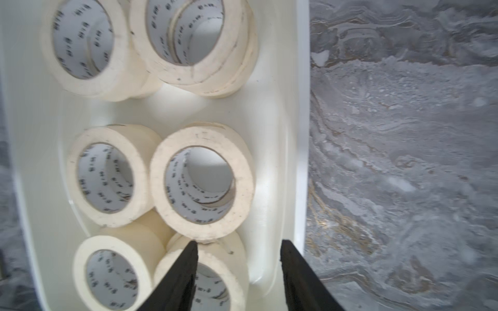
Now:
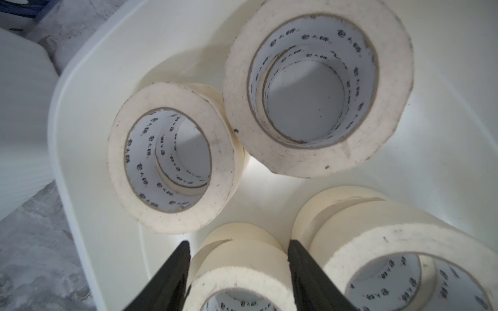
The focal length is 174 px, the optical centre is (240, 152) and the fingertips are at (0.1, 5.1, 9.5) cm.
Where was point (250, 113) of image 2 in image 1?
[144, 24]
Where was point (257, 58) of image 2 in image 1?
out of view
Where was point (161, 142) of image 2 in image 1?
[97, 34]
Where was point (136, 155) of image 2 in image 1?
[67, 30]
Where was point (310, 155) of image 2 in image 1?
[171, 68]
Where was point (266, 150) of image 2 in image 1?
[147, 54]
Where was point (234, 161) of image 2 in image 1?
[126, 54]
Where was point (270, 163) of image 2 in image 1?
[148, 64]
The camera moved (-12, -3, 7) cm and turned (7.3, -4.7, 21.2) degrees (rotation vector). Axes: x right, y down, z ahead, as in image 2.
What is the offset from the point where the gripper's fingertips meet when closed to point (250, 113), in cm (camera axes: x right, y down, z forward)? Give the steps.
Match in image 1: (144, 24)
Lens distortion: small
With the camera's turn undone = (144, 24) rotated by (-7.3, 4.7, -21.2) degrees = (136, 95)
Shift in x = 136 − 250 = -114 px
Pixels from centre = 136 − 240 = -104 px
Depth = (focal length × move right − pixels from centre × move ahead) / shift = (174 × (-12) − (-104) × 7) / (-114) = (-2088 − (-728)) / (-114) = -1360 / (-114) = 11.9 cm
Right of the camera ≈ 0.6 cm
Down from the camera ≈ -2.5 cm
From the fingertips = (right, down, depth) − fingertips = (0.6, -2.5, 11.9) − (0.1, 5.1, 9.5) = (0.5, -7.6, 2.4) cm
Is that point where the fingertips would close? no
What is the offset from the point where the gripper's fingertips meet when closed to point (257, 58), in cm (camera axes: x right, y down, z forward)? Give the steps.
Match in image 1: out of view, so can't triangulate
Depth by eye ≈ 12.6 cm
Right of the camera ≈ 1.2 cm
Down from the camera ≈ -6.3 cm
From the fingertips = (right, down, depth) − fingertips = (1.2, -6.3, 12.6) − (0.1, 5.1, 9.5) = (1.1, -11.4, 3.1) cm
Is that point where the fingertips would close? no
